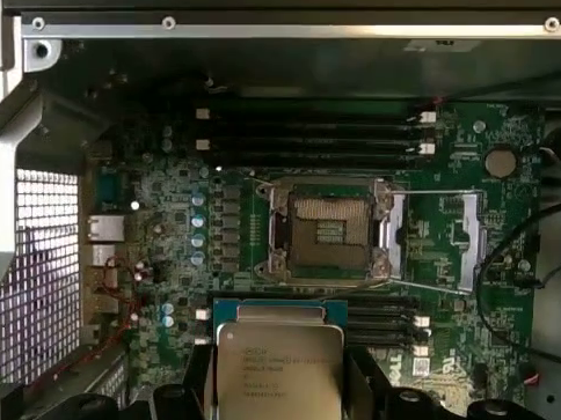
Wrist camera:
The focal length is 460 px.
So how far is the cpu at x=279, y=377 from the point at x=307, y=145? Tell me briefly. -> Just about 21.4 centimeters.
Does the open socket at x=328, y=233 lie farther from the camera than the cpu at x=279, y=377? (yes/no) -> yes
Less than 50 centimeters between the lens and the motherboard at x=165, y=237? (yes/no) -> yes
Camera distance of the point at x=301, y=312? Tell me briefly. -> Roughly 14.1 centimeters.
